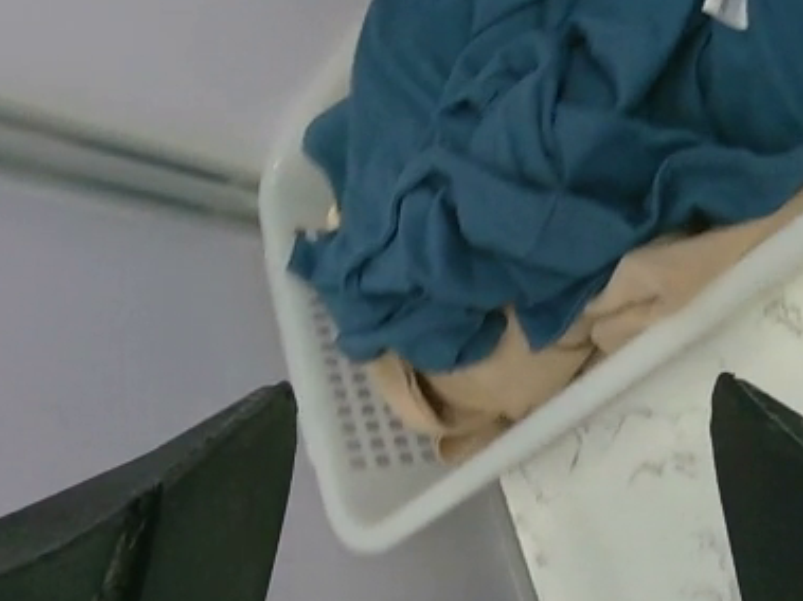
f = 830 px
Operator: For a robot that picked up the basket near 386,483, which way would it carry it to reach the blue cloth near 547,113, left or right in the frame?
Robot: right
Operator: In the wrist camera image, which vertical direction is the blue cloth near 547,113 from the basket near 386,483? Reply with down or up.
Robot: up
